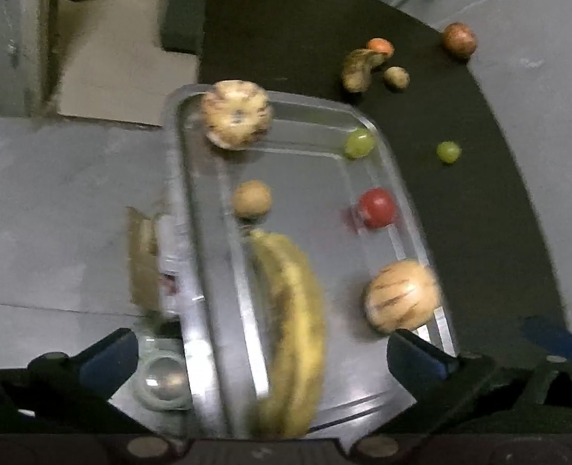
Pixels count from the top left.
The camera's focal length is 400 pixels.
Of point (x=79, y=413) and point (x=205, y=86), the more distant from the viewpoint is point (x=205, y=86).
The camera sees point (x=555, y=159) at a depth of 467 mm.
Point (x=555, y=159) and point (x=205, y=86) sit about 488 mm from each other.
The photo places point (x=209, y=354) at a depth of 206 mm.
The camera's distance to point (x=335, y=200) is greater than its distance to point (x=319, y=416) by 86 mm.
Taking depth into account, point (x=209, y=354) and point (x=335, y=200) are 170 mm apart.
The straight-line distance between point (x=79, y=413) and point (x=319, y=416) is 198 mm.
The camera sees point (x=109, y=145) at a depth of 1090 mm.
